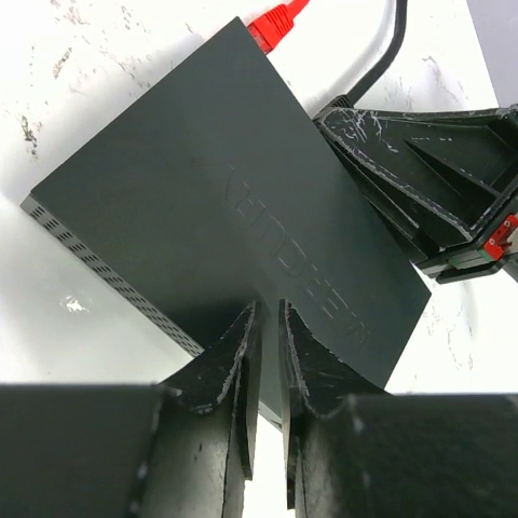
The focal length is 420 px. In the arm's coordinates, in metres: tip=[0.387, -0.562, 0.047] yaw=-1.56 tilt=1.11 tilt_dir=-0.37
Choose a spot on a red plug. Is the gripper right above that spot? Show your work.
Red plug: at (271, 26)
Spot straight below the gripper: (257, 313)
Gap right in the image ≈ 0.012 m
Gap up in the image ≈ 0.120 m
Image right, in the arm's axes = (cos(yaw), sin(yaw)) = (cos(-1.56), sin(-1.56)) = (0.011, -1.000)
Image up, in the arm's axes = (-sin(yaw), cos(yaw)) = (1.000, 0.011)
Move = gap right × image right + gap up × image up = 0.012 × (0.011, -1.000) + 0.120 × (1.000, 0.011) = (0.120, -0.011) m
New position = tip + move = (0.387, -0.562) + (0.120, -0.011) = (0.507, -0.573) m
Length of the move = √(0.120² + (-0.011)²) = 0.121 m
Lined up (within 0.02 m)? 0.121 ≥ 0.02, so no
